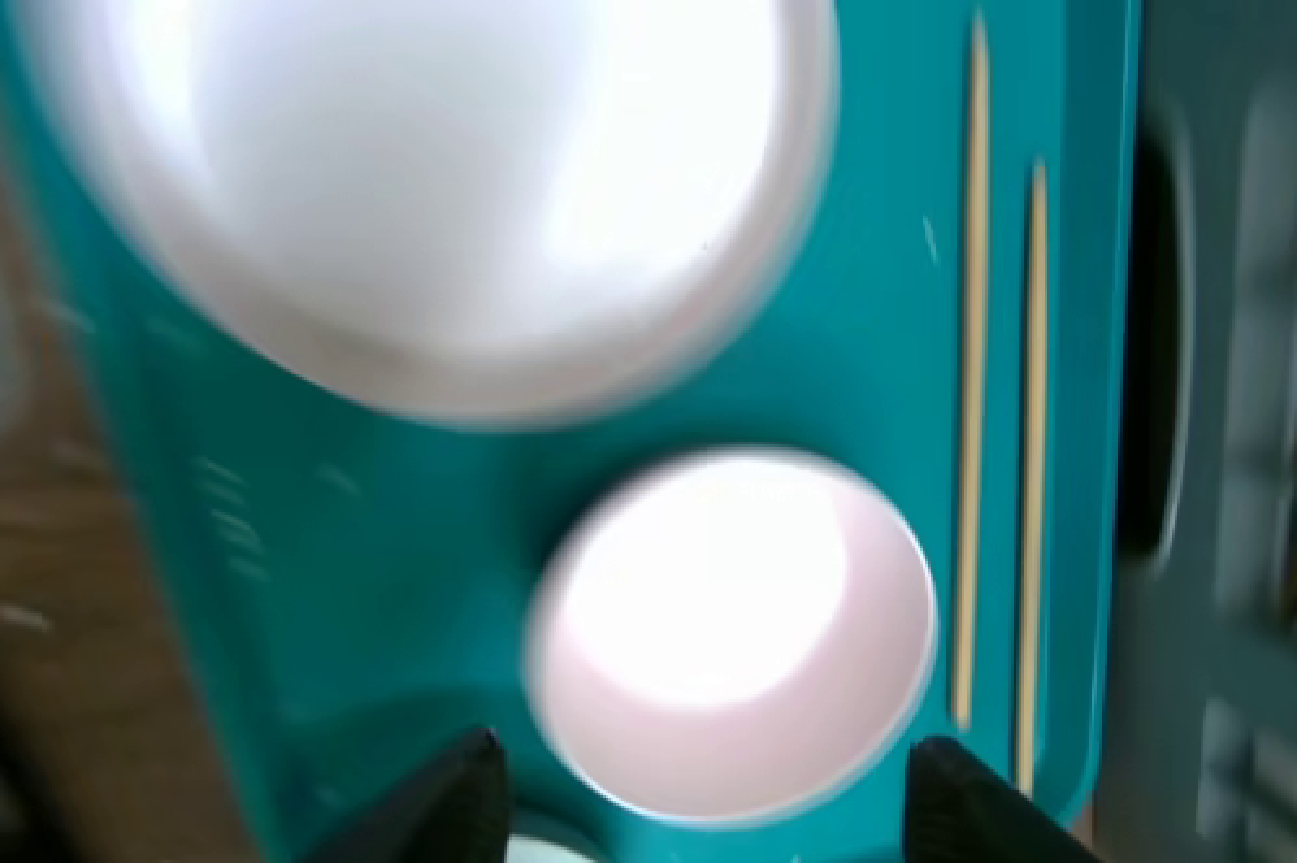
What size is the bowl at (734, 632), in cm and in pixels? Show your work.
Physical span: about 12.3 cm
Edges: (528, 636), (934, 636)
Span in pixels = 934 - 528 = 406 px
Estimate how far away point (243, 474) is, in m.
0.246
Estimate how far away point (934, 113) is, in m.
0.252
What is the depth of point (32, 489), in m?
0.238
